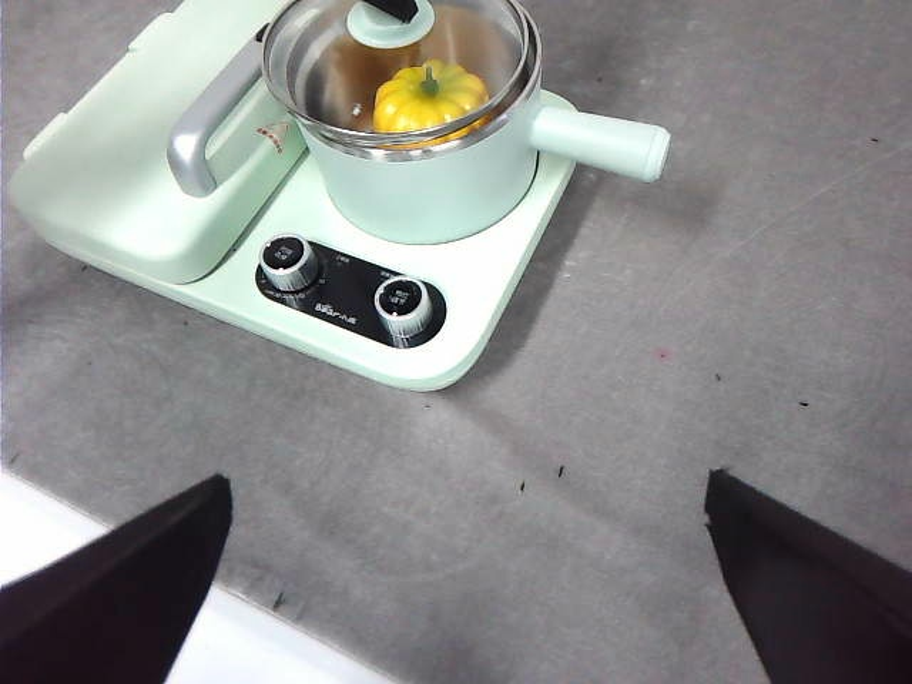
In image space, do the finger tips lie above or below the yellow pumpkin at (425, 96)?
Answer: below
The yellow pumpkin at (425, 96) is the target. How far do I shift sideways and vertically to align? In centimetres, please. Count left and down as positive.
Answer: 2.8, -6.8
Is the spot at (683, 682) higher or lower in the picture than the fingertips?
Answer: lower
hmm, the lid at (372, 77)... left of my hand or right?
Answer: left
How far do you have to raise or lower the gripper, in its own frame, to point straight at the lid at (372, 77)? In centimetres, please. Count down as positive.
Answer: -8.0
